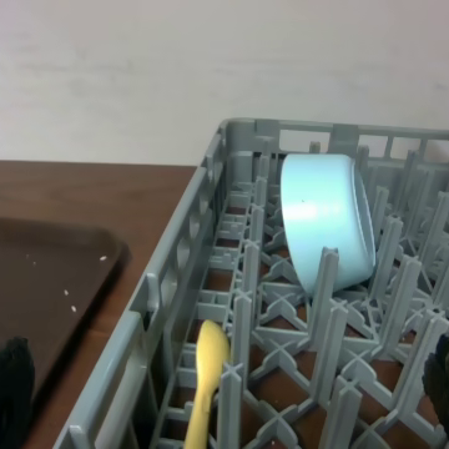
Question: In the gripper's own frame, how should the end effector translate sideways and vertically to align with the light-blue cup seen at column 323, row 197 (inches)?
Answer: You'd move 2.7 inches right and 1.2 inches down.

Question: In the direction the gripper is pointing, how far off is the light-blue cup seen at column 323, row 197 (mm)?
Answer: 192 millimetres ahead.

